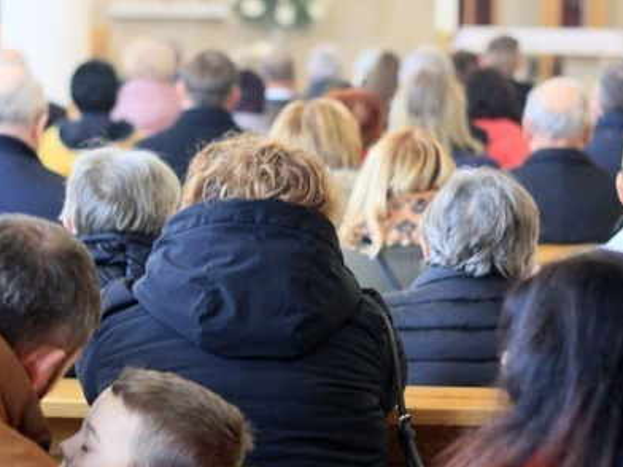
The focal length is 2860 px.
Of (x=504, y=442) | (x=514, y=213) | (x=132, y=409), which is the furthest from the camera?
(x=514, y=213)

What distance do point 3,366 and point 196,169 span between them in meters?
2.23

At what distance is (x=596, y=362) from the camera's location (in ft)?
9.27

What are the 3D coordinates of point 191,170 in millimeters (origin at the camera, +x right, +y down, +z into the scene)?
(-236, -124, 5625)

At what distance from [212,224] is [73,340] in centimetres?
138

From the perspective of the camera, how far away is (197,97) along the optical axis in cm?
1066

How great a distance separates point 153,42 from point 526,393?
10.7 metres

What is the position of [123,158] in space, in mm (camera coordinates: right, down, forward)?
(-405, -162, 6141)

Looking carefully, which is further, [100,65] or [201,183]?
[100,65]

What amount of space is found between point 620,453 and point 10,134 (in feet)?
18.7

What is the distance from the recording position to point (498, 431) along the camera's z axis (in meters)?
2.90

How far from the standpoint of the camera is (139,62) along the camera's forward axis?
1310 cm

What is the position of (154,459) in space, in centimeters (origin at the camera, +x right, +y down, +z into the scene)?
(-19, 28, 350)

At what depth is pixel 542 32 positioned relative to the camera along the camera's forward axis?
76.3 feet

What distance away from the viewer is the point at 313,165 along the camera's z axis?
5358mm

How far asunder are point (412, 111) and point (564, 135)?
1.04m

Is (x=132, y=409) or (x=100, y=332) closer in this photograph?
(x=132, y=409)

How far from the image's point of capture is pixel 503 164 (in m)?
11.8

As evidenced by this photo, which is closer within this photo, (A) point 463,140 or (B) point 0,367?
(B) point 0,367

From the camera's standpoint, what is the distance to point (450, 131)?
33.8ft

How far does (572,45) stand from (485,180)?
17.5 meters

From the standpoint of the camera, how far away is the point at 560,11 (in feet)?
81.9

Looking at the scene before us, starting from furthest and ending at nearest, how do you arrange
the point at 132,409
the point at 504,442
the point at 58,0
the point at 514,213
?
the point at 58,0 > the point at 514,213 > the point at 132,409 > the point at 504,442
